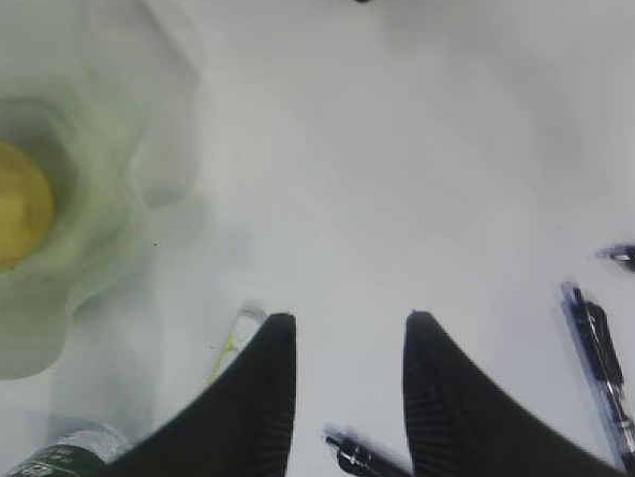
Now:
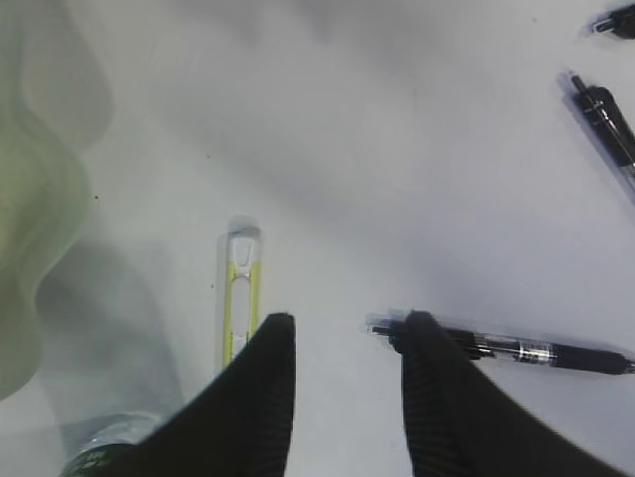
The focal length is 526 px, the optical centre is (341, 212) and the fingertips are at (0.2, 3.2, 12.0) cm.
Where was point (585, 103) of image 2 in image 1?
[579, 314]
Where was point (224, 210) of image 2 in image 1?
[248, 289]
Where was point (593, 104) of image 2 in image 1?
[588, 318]
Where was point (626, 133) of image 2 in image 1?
[609, 353]
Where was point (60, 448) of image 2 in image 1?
[43, 432]
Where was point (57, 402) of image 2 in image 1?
[58, 396]
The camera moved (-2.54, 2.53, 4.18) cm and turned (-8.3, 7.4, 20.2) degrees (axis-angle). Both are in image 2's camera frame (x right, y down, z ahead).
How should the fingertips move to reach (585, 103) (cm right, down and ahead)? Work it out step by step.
Match in image 1: (579, 314)
Lens distortion: small
With the camera's turn undone = (579, 314) rotated by (8.3, -7.4, -20.2) degrees = (507, 163)
Disparity in x = 507 - 585 = -78 px
Pixels from centre = 507 - 341 = 166 px
Depth = (focal length · move right - pixels from centre · move ahead) / disparity = (526 · (-2.54) - 166 · 4.18) / (-78) = (-1336.04 - 693.88) / (-78) = -2029.92 / (-78) = 26.0 cm
Right of the camera ≈ 11.9 cm
Down from the camera ≈ -5.3 cm
From the fingertips = (right, down, depth) - fingertips = (11.9, -5.3, 26.0) - (0.2, 3.2, 12.0) = (11.7, -8.5, 14.0) cm
Would the fingertips close on that exact spot? no
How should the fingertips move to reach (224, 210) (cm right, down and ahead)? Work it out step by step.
Match in image 1: (248, 289)
Lens distortion: small
With the camera's turn undone = (248, 289) rotated by (8.3, -7.4, -20.2) degrees = (199, 254)
Disparity in y = 254 - 210 = 44 px
Pixels from centre = 254 - 212 = 42 px
Depth = (focal length · move down - pixels from centre · move ahead) / disparity = (526 · 2.53 - 42 · 4.18) / 44 = (1330.78 - 175.56) / 44 = 1155.22 / 44 = 26.3 cm
Right of the camera = (x - centre x) · depth / focal length = (224 - 341) · 26.3 / 526 = -5.8 cm
Down from the camera = (y - centre y) · depth / focal length = (210 - 212) · 26.3 / 526 = -0.1 cm
From the fingertips = (right, down, depth) - fingertips = (-5.8, -0.1, 26.3) - (0.2, 3.2, 12.0) = (-6.0, -3.3, 14.3) cm
Would the fingertips close on that exact spot? no
